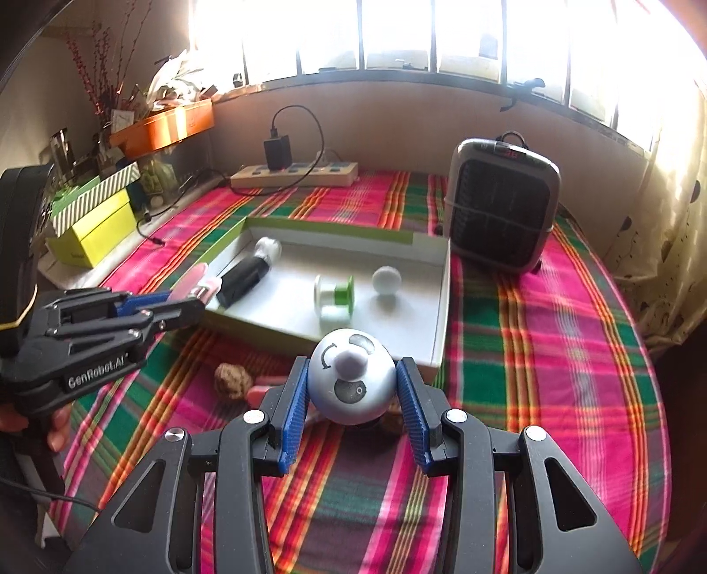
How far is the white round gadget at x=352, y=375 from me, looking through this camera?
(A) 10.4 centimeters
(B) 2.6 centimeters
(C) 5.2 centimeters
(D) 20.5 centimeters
A
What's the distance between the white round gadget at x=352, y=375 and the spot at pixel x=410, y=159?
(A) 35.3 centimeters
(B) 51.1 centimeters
B
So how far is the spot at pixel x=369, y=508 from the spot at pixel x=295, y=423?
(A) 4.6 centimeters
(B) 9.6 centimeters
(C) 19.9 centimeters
B
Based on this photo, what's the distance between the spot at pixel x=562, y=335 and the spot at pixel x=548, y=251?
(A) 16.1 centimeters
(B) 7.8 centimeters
A
